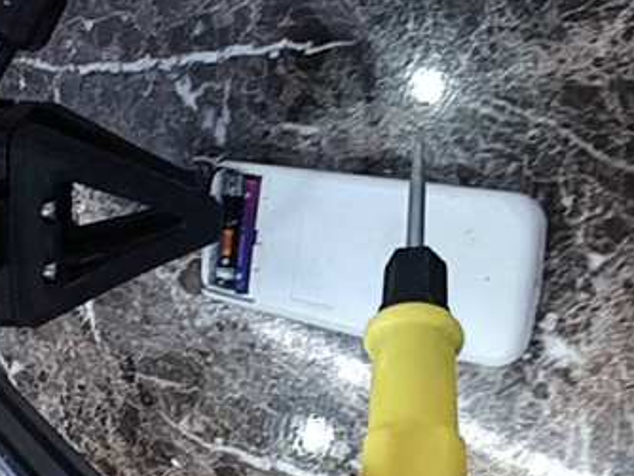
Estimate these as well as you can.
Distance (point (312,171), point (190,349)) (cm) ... 11
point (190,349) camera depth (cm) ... 28
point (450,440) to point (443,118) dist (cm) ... 14
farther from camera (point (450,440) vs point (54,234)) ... point (54,234)
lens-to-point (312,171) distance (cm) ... 23
